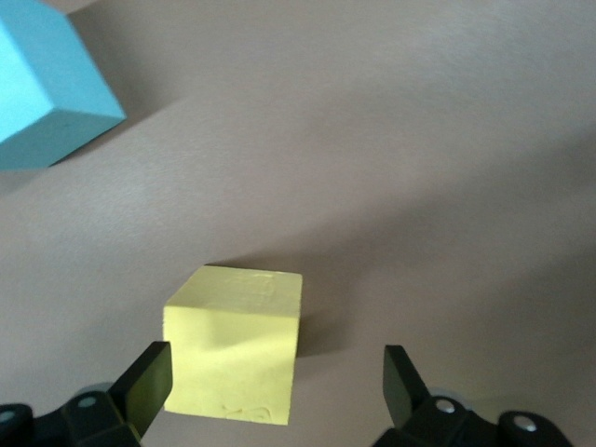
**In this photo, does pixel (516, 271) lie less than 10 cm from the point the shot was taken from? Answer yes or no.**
no

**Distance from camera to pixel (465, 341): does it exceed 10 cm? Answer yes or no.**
yes

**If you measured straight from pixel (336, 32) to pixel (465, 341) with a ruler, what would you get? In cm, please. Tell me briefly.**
Roughly 20.0 cm in a straight line.

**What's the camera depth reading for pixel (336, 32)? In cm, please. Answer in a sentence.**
Its depth is about 19.1 cm.

